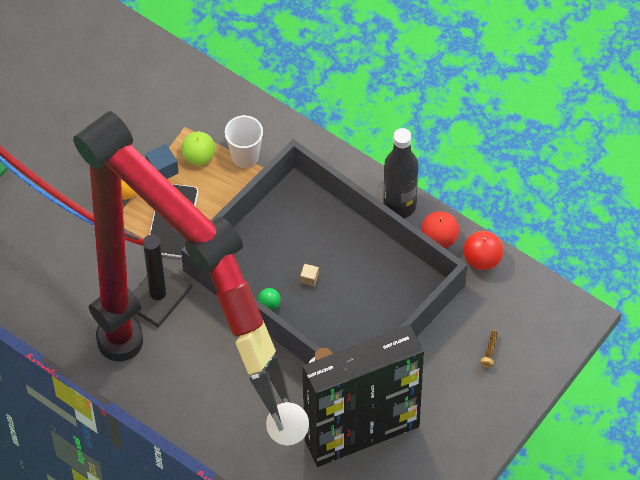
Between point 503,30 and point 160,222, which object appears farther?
point 503,30

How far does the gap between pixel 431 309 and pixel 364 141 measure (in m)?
1.218

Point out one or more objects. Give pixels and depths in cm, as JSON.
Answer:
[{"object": "box", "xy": [363, 395], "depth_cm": 426.1}, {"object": "bottle", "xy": [401, 176], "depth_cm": 454.4}]

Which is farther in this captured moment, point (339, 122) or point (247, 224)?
point (339, 122)

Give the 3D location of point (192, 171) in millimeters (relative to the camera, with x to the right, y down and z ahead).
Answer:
(-231, -124, 4719)

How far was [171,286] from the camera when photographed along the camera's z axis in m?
4.584

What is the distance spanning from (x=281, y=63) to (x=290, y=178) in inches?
44.09

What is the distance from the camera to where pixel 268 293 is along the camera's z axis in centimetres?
454.4

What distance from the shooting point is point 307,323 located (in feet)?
14.955

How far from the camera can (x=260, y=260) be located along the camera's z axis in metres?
4.622

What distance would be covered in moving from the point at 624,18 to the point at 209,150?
149.1 centimetres

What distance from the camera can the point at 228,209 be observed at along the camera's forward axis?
15.064 ft

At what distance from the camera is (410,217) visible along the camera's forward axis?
4668 millimetres

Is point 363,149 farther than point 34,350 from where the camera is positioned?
Yes

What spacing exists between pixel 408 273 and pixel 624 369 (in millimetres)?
951

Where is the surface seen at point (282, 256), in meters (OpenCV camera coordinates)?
(-0.067, 0.029, 4.626)

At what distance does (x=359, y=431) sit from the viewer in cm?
437.2

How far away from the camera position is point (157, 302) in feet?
14.987
